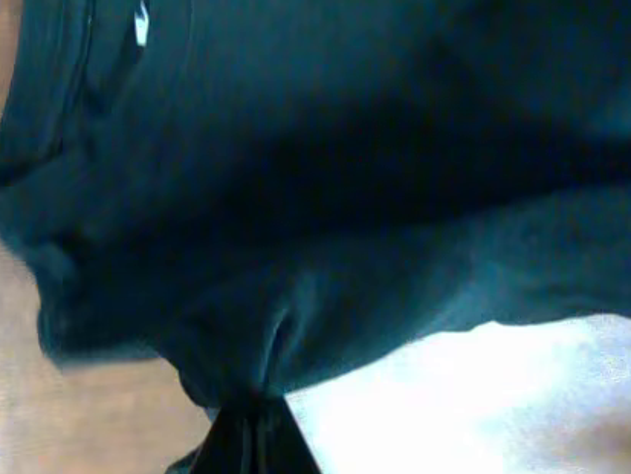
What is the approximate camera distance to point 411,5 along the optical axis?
229 mm

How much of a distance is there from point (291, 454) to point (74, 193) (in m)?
0.161

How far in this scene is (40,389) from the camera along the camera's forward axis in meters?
0.197

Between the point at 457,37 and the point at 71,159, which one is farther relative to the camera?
the point at 457,37

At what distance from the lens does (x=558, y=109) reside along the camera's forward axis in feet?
0.882

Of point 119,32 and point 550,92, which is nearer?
point 119,32

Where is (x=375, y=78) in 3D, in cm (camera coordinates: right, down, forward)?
(2.7, -7.3, 23.3)

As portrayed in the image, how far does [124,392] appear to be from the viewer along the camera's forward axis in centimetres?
21.1

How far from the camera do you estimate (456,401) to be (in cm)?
28.5

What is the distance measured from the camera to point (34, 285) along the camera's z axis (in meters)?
0.189

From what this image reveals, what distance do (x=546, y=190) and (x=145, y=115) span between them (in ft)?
0.668

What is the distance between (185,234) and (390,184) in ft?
0.328

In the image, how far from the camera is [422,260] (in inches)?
9.48

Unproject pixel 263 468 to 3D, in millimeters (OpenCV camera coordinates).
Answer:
(-7, 31, 65)

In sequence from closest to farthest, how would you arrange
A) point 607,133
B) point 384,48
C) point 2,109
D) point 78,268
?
1. point 2,109
2. point 78,268
3. point 384,48
4. point 607,133

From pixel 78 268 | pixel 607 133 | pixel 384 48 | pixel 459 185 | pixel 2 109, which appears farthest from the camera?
pixel 607 133

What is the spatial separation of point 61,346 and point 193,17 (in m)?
0.145

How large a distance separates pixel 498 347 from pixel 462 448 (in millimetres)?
63

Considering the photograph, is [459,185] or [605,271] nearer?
[459,185]

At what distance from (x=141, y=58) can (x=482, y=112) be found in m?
0.165

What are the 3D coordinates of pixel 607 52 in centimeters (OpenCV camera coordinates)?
(14.7, -9.3, 26.9)

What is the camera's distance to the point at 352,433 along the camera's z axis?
0.862ft

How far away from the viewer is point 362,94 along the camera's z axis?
0.762 feet
